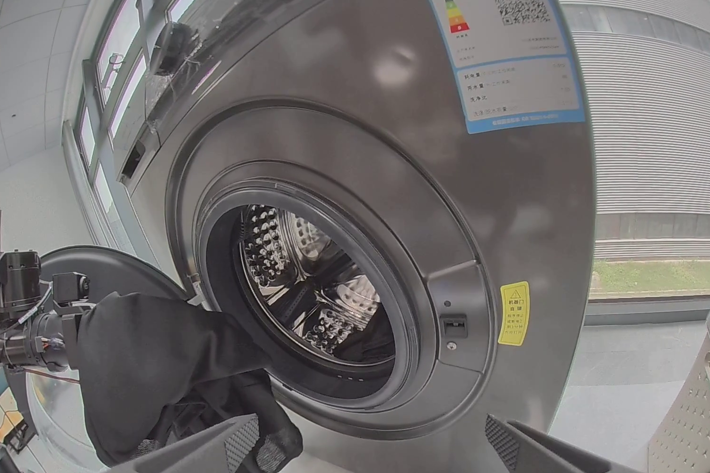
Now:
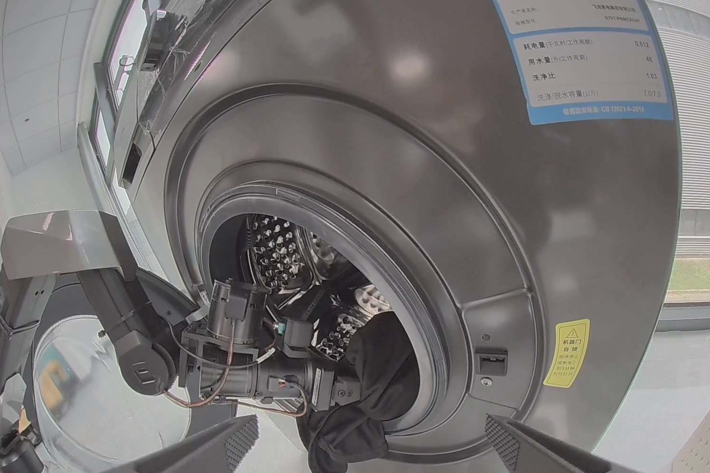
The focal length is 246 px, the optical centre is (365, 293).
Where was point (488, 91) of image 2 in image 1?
[438, 110]
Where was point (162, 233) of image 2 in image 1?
[159, 226]
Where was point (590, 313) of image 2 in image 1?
[527, 277]
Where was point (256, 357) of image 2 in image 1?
moved
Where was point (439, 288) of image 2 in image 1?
[407, 263]
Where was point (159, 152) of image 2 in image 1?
[164, 150]
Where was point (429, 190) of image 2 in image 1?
[396, 184]
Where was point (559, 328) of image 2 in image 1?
[504, 290]
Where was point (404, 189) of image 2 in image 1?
[377, 183]
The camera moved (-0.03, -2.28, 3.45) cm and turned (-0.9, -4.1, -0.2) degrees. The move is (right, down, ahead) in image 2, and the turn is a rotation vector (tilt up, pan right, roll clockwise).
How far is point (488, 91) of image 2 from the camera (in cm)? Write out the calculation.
In image 1: (438, 110)
Lens distortion: too large to triangulate
Estimated depth ≈ 7.3 cm
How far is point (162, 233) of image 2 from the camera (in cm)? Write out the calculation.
In image 1: (159, 226)
Lens distortion: too large to triangulate
Estimated depth ≈ 28.9 cm
